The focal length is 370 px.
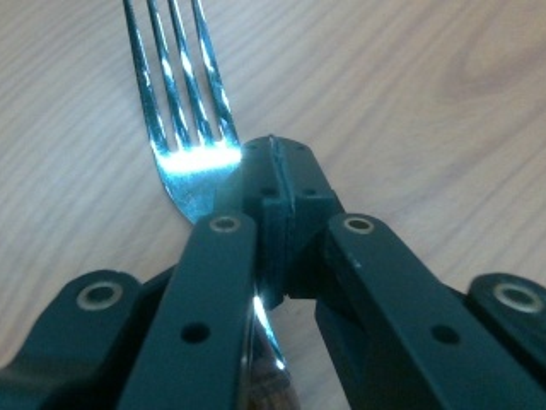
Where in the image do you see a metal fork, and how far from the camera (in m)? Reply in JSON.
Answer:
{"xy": [178, 111], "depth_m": 0.102}

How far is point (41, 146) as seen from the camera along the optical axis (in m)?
0.09

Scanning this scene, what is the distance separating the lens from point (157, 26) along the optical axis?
0.333ft

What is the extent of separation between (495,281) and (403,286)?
0.063 feet

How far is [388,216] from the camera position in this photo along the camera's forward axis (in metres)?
0.12

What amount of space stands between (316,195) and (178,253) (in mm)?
44

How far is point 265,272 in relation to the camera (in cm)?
8.6

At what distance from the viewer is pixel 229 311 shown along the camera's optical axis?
5.6 centimetres

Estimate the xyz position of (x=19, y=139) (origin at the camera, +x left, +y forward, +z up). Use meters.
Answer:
(0.067, 0.093, 0.017)

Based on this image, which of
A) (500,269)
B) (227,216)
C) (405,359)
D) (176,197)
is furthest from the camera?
(500,269)

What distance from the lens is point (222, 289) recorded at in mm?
60

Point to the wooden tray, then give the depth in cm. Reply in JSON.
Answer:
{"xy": [437, 103], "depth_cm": 12.5}

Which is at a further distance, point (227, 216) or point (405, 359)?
point (227, 216)

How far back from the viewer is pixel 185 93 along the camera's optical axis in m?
0.10

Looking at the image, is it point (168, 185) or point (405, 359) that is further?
point (168, 185)

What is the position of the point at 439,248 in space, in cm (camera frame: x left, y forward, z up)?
(-5.3, 12.3, -1.4)

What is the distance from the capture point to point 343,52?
0.12m

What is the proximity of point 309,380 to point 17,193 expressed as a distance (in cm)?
9.7

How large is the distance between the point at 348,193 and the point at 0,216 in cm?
9.7
